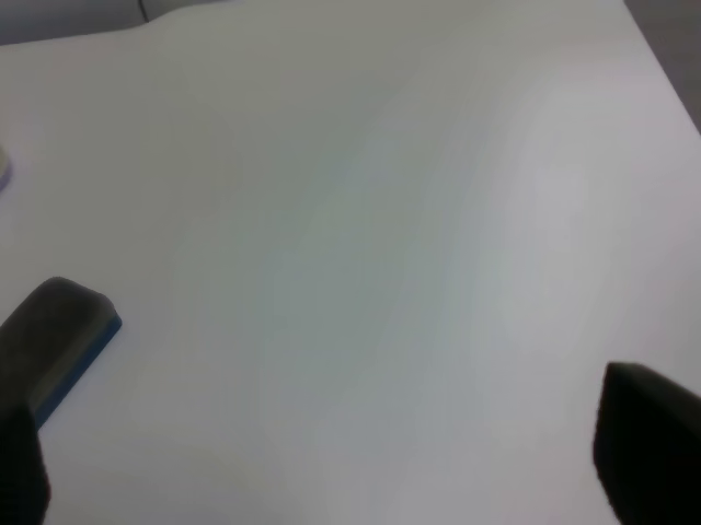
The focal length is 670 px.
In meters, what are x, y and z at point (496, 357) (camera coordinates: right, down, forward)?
(0.085, 0.049, 0.411)

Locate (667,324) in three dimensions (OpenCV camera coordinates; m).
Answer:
(0.191, 0.029, 0.417)

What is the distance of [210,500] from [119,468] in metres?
0.058

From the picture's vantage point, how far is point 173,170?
0.514 metres

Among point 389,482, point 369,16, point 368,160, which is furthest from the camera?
point 369,16

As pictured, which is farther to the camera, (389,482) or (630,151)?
(630,151)

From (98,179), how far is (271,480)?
0.275 meters

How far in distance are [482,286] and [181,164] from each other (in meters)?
0.248

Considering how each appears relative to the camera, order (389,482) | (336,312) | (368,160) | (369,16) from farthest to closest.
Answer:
(369,16) > (368,160) > (336,312) > (389,482)

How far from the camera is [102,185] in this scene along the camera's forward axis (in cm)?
50.9

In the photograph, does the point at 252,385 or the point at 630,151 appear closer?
the point at 252,385

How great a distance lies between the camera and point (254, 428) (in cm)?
39.4

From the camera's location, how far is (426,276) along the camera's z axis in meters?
0.447

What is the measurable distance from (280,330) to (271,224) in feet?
0.289

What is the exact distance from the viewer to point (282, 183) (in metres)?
0.501

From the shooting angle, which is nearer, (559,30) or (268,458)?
(268,458)

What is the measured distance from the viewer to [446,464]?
1.234ft

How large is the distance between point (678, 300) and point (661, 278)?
0.018m

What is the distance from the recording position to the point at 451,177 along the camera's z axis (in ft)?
1.620

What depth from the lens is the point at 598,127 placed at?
513 millimetres

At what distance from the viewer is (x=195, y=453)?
1.274ft

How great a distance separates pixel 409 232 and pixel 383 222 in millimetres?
20

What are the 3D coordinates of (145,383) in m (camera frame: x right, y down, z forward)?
(-0.130, 0.066, 0.415)
